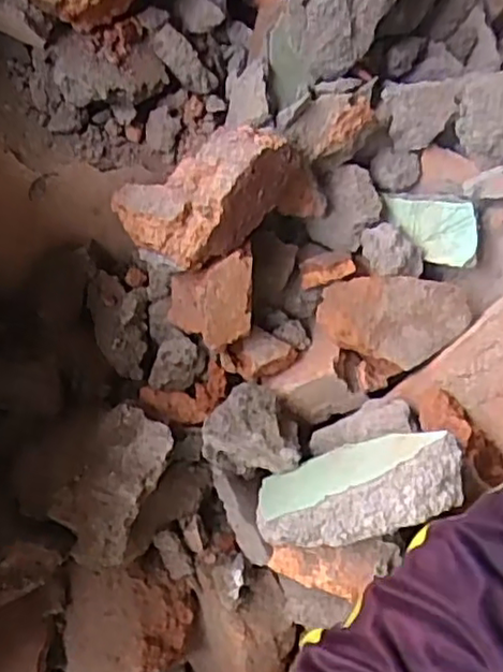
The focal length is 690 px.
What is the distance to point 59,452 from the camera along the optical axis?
447mm

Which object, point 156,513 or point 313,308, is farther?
point 313,308

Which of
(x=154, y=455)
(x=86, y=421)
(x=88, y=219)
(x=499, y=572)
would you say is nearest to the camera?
(x=499, y=572)

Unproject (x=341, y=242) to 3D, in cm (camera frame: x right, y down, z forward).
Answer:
(6.4, -6.8, 50.9)

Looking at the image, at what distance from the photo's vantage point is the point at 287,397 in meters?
0.472

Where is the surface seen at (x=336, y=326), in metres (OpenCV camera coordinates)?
(0.054, -0.006, 0.462)

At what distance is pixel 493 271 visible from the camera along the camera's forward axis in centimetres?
50.6

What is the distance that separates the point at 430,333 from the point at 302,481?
134 millimetres

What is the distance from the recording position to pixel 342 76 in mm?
521

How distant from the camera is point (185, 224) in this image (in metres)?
0.425

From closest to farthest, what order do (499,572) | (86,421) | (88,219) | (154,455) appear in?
(499,572)
(154,455)
(86,421)
(88,219)

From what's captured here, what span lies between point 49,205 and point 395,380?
0.888 ft

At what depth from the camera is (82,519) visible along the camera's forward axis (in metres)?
0.405

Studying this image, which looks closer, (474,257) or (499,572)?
(499,572)

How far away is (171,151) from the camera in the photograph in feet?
1.590

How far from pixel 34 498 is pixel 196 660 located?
0.167m

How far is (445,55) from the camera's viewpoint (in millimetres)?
572

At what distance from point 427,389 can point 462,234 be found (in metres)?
0.111

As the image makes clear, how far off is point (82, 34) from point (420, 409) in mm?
333

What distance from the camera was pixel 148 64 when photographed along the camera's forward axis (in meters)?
0.481

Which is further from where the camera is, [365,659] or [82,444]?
[82,444]

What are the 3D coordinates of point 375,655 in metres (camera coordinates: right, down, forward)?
(0.054, 0.140, 0.309)

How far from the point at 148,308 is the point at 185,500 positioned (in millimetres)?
136
